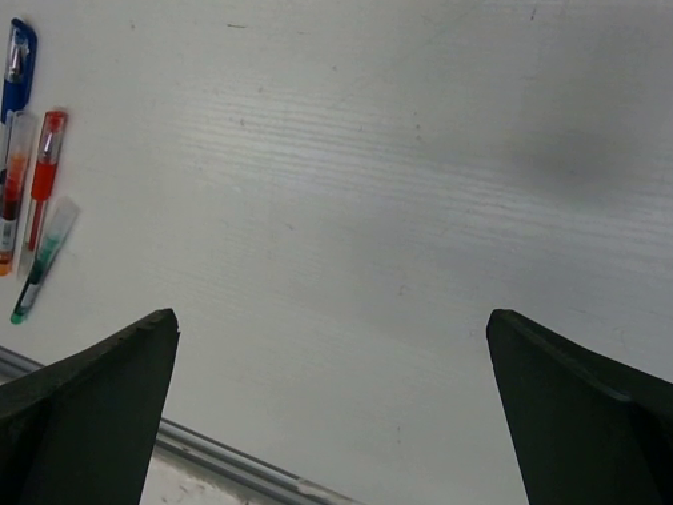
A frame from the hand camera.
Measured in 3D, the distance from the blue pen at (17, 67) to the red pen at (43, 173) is 6.3 cm.
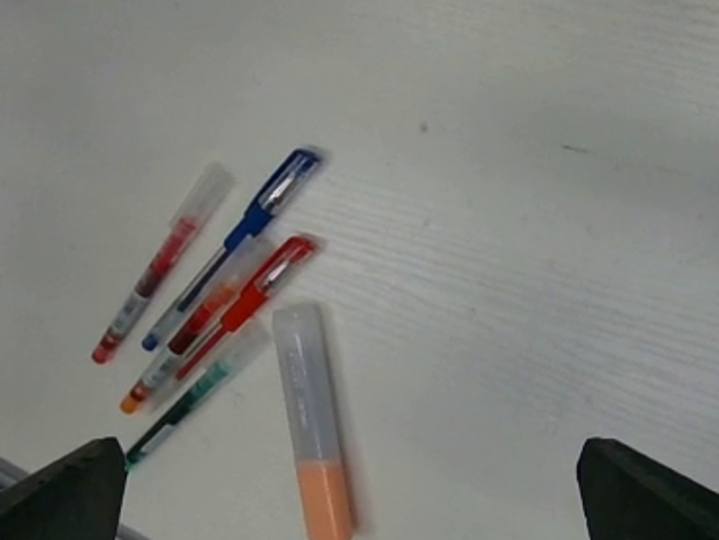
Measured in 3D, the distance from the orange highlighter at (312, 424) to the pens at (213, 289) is 8.3 cm.
